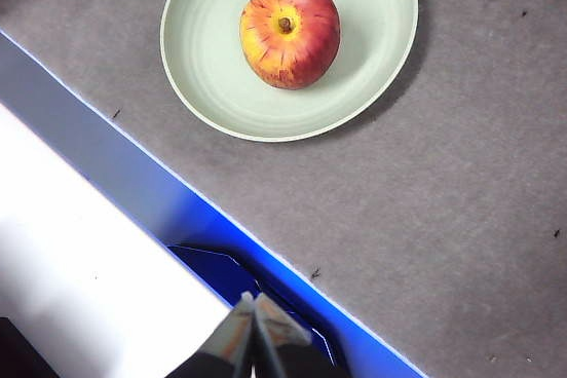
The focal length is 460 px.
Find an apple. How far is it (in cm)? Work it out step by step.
Position in the image: (290, 31)
Edge pixels: (240, 32), (339, 32)
Size in pixels = 339 − 240 = 99 px
Real size ≈ 6.9 cm
Distance from the camera = focal length × real size ÷ size in pixels = 460 × 6.9 ÷ 99 = 32.1 cm
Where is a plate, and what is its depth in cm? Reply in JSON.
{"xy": [216, 72], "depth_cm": 39.4}
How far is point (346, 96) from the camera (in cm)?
36.1
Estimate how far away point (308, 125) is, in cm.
35.8
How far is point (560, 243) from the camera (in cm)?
31.1
